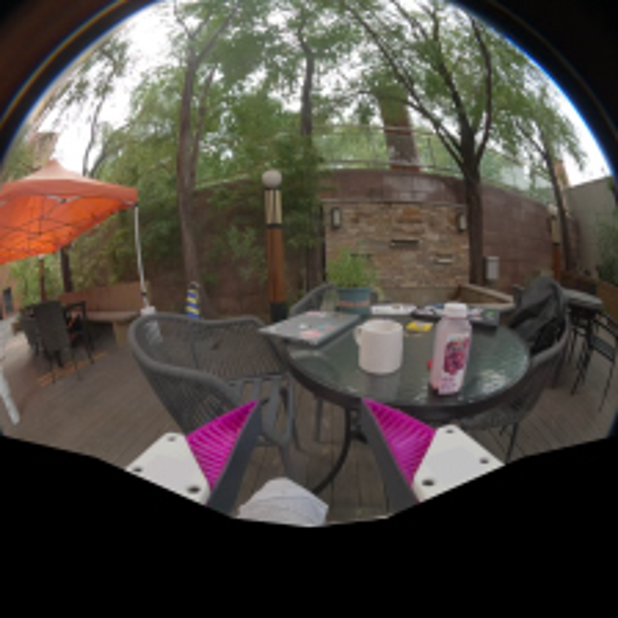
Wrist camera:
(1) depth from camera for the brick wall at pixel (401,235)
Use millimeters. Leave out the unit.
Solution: 3274
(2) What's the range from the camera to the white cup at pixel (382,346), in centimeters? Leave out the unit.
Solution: 46.2
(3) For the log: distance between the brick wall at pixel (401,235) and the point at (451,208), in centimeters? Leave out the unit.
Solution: 102.4
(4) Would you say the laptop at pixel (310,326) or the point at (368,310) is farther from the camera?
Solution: point at (368,310)
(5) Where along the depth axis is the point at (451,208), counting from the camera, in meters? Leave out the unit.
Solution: 3.079
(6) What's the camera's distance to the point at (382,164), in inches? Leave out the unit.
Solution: 120.0
